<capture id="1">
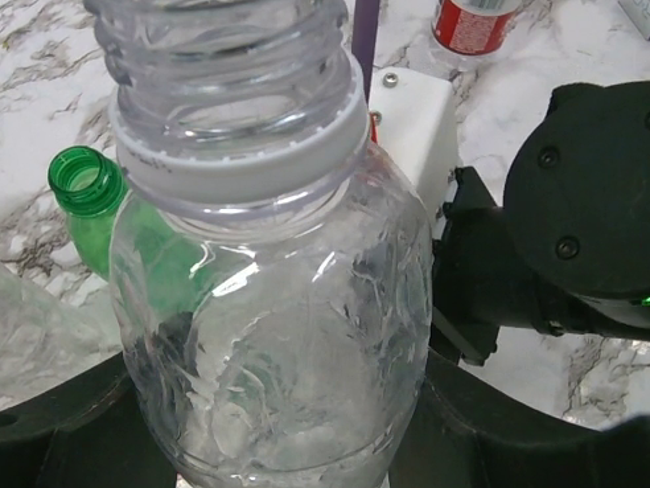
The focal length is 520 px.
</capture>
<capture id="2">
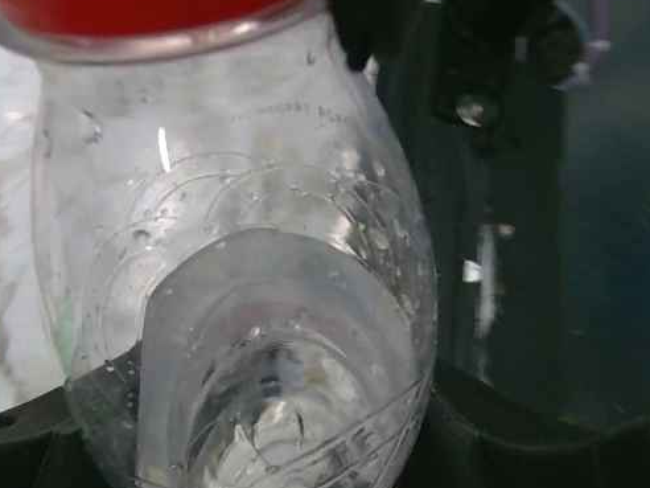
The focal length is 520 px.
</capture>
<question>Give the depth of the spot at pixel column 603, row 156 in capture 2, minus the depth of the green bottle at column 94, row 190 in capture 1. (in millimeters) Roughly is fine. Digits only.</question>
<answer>210</answer>
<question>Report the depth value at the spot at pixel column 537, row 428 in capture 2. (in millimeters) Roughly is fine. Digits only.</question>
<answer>69</answer>
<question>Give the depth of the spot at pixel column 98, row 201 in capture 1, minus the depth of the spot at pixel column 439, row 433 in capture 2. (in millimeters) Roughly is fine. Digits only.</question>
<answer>156</answer>
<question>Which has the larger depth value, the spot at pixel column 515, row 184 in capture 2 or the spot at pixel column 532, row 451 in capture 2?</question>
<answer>spot at pixel column 515, row 184 in capture 2</answer>
